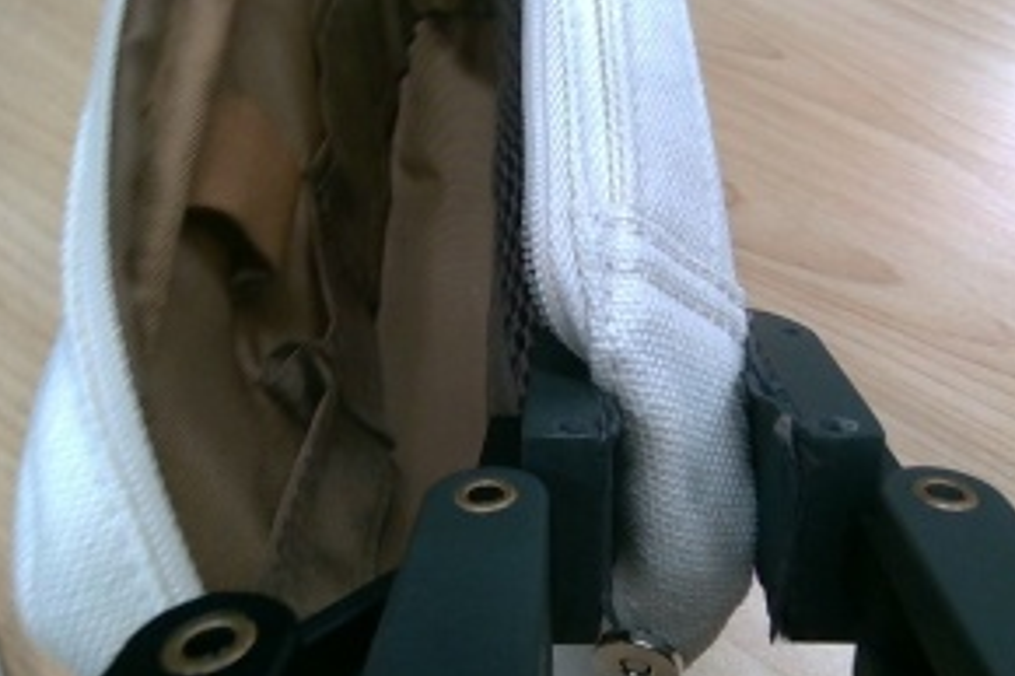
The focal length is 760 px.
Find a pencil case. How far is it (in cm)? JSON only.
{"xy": [393, 183], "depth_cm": 21.1}
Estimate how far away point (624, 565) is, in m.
0.08
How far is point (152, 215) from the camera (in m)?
0.08
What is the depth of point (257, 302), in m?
0.11
